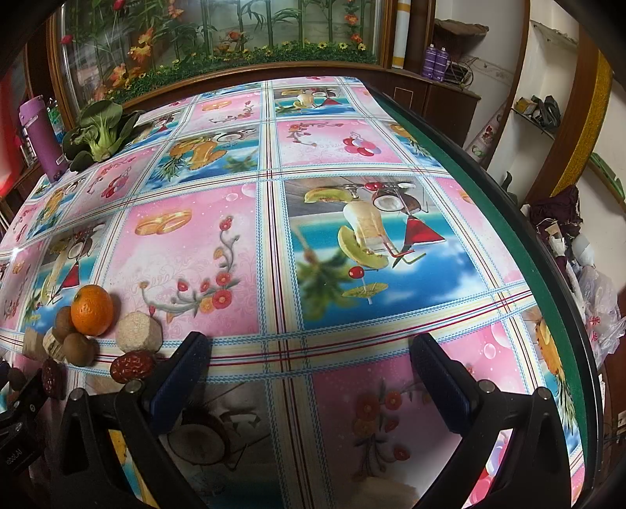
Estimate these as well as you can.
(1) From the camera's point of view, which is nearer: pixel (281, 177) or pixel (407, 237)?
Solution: pixel (407, 237)
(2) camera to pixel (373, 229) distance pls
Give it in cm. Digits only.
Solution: 15.5
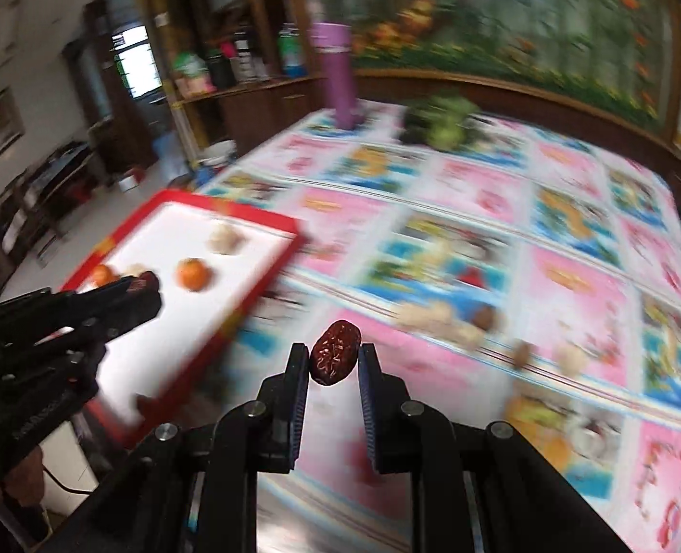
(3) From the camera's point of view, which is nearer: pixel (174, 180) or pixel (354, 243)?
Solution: pixel (354, 243)
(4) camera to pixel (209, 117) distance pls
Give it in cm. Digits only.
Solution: 177.1
